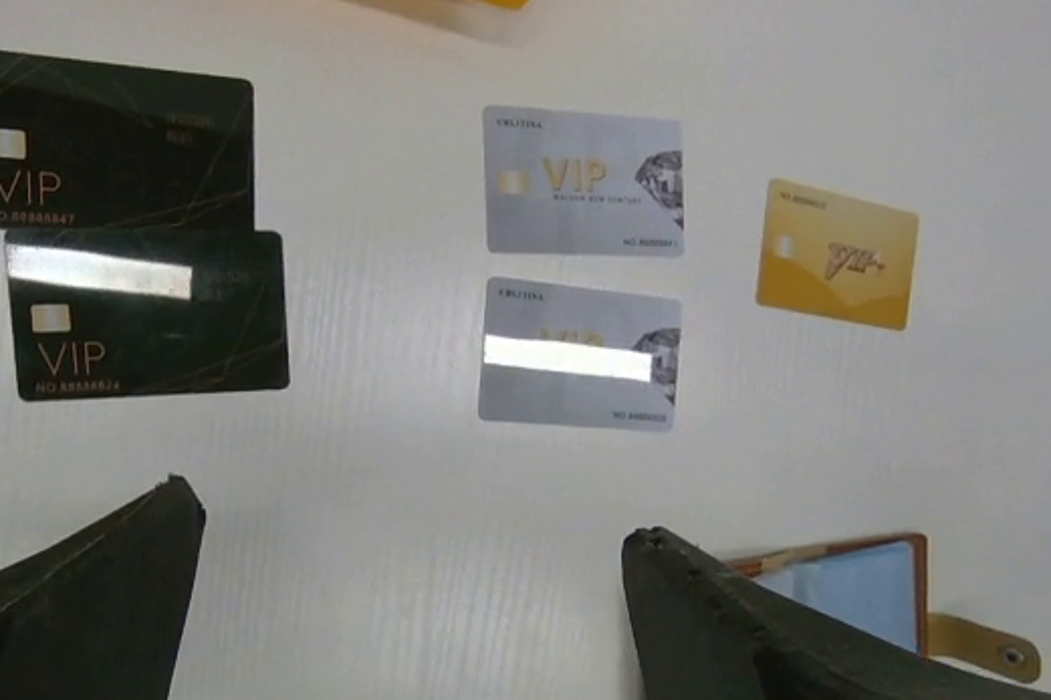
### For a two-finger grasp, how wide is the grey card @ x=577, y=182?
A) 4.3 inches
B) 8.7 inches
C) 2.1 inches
C) 2.1 inches

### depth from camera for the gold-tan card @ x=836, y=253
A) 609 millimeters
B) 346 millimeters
B) 346 millimeters

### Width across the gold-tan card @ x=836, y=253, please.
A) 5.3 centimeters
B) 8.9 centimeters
A) 5.3 centimeters

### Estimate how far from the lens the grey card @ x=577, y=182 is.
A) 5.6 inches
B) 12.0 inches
B) 12.0 inches

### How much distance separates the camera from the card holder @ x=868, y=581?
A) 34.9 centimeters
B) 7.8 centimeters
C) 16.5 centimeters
A) 34.9 centimeters

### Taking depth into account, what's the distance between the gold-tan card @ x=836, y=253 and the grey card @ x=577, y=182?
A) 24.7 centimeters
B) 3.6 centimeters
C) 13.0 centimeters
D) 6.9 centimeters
C) 13.0 centimeters

